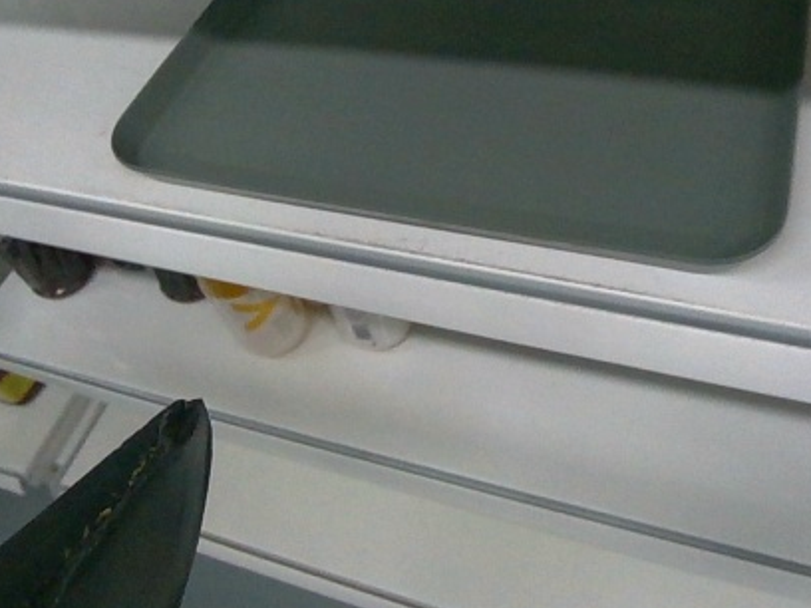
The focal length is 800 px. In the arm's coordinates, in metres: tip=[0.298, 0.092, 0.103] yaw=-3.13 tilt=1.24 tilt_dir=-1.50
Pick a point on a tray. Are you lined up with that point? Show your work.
Tray: at (533, 78)
Going straight down, the gripper lands: below the picture
Error right in the picture ≈ 0.001 m
Error up in the picture ≈ 0.303 m
Picture right, in the arm's axes = (cos(yaw), sin(yaw)) = (cos(-3.13), sin(-3.13)) = (-1.000, -0.012)
Picture up, in the arm's axes = (-sin(yaw), cos(yaw)) = (0.012, -1.000)
Move = error right × picture right + error up × picture up = 0.001 × (-1.000, -0.012) + 0.303 × (0.012, -1.000) = (0.003, -0.303) m
New position = tip + move = (0.298, 0.092) + (0.003, -0.303) = (0.301, -0.211) m
Length of the move = √(0.003² + (-0.303)²) = 0.303 m
Lined up (within 0.02 m)? 0.303 ≥ 0.02, so no
